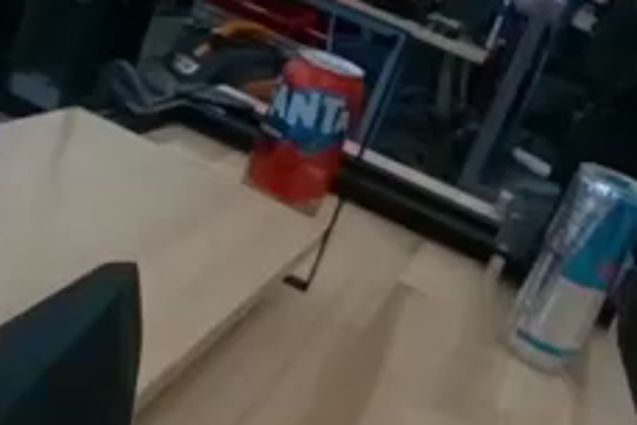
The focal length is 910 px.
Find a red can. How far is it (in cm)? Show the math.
Position in the image: (319, 93)
Edge pixels: (265, 114), (341, 141)
Apparent size = sqrt((341 - 265)^2 + (141 - 114)^2) = 81 px
True size ≈ 6.1 cm
Distance from the camera = focal length * true size / apparent size = 910 * 6.1 / 81 = 68.5 cm
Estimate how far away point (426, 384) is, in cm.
52.7
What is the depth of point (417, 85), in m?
3.460
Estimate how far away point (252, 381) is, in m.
0.462
